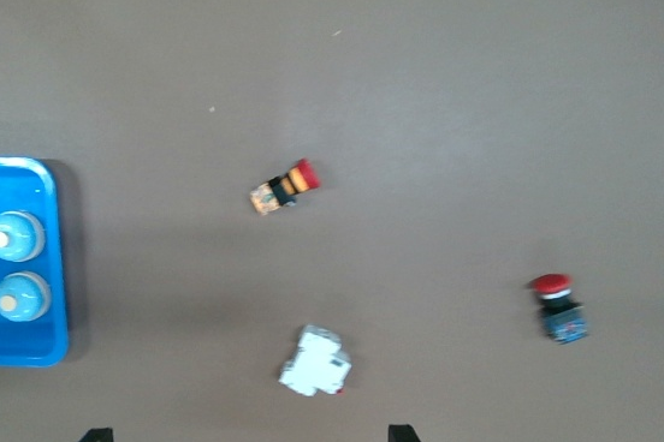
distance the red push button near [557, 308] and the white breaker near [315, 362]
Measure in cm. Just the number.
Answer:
29.3
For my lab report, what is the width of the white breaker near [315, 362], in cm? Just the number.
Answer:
6.9
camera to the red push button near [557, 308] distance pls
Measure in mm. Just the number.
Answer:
546
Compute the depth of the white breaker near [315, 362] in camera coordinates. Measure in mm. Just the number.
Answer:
564
